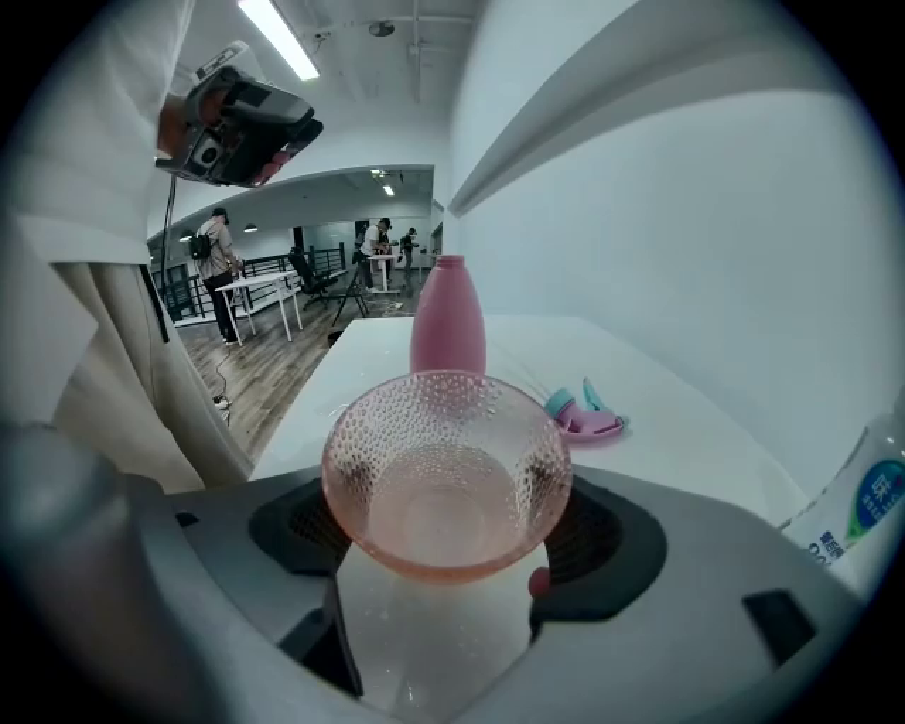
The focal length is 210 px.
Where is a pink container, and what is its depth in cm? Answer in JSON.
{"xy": [447, 335], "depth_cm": 19.8}
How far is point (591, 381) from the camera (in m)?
0.283
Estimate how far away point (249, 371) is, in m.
1.575
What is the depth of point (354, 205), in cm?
415.5
